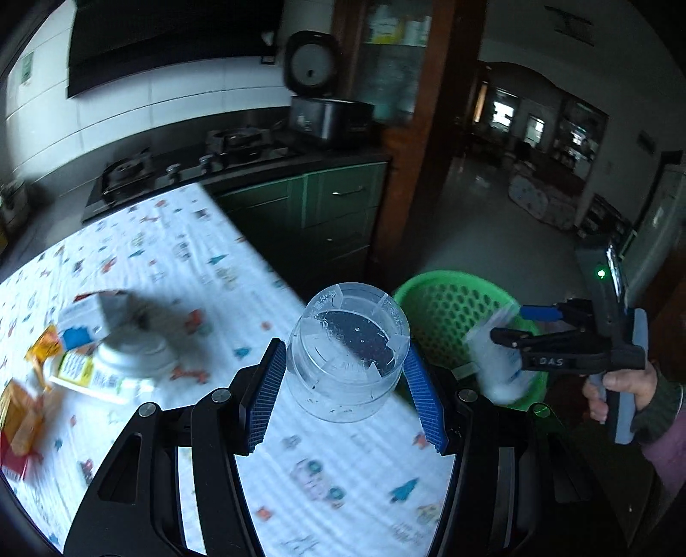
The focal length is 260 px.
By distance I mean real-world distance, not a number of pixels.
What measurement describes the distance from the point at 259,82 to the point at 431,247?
1543mm

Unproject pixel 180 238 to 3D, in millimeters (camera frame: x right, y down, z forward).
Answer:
(-283, -65, 388)

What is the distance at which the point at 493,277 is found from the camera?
1707 millimetres

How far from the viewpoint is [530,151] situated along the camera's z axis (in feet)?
11.954

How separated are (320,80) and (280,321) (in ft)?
3.532

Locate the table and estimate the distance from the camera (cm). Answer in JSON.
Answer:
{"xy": [181, 257], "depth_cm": 35.3}

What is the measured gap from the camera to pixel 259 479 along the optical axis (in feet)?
0.542

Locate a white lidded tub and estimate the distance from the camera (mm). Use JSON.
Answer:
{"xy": [133, 353], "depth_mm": 169}

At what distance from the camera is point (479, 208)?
259.5cm

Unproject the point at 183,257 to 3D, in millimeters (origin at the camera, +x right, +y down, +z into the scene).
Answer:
(-250, -30, 354)

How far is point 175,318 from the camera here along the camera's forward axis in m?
0.272

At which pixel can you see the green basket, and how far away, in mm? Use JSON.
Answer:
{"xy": [446, 299], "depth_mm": 455}

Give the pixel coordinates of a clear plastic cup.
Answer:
(348, 349)

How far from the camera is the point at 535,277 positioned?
1.787m

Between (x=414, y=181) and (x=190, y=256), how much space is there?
898mm

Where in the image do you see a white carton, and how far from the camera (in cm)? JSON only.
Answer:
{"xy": [498, 359], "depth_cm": 24.1}

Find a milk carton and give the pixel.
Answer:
(92,317)

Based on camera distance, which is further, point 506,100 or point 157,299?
point 506,100

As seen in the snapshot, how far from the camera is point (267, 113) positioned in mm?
1027

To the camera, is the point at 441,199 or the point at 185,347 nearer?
the point at 185,347

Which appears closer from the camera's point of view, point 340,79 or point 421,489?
point 421,489

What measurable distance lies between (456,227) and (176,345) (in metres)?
2.308

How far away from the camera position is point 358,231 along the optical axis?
3.770 ft
